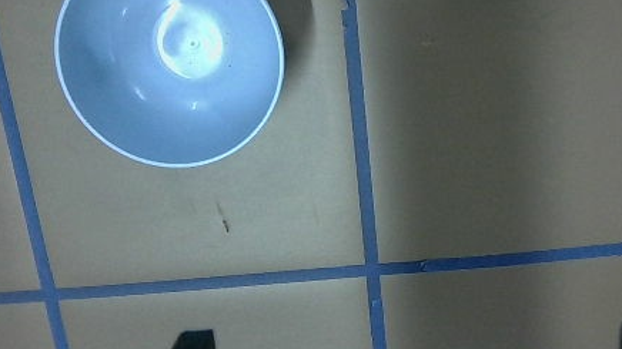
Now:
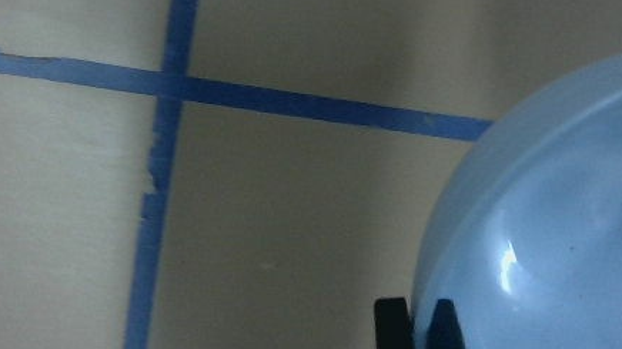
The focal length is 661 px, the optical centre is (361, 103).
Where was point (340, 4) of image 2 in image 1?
out of view
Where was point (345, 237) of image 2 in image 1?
[468, 8]
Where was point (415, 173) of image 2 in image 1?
out of view
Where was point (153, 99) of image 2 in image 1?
out of view
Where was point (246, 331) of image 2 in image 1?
[421, 88]
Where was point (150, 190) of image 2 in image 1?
[344, 7]
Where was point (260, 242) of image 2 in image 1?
[416, 25]
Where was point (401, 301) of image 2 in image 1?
on the gripper
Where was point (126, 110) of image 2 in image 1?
out of view
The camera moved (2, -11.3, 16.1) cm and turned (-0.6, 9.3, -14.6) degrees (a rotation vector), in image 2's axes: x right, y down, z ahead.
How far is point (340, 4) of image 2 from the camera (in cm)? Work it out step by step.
Match in image 1: out of view, so can't triangulate
Depth by eye ≈ 25.1 cm
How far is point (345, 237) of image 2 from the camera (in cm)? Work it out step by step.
Match in image 1: (468, 8)
Lens distortion: small
With the camera's turn undone = (468, 8) rotated by (0.6, -9.3, 14.6) degrees = (382, 19)
Disparity in y = 19 − 237 = -218 px
Pixels from centre = 19 − 103 = -84 px
Depth = (focal length × move down − pixels from centre × move ahead) ÷ disparity = (661 × (-11.3) − (-84) × 16.1) ÷ (-218) = (-7469.3 − (-1352.4)) ÷ (-218) = -6116.9 ÷ (-218) = 28.1 cm
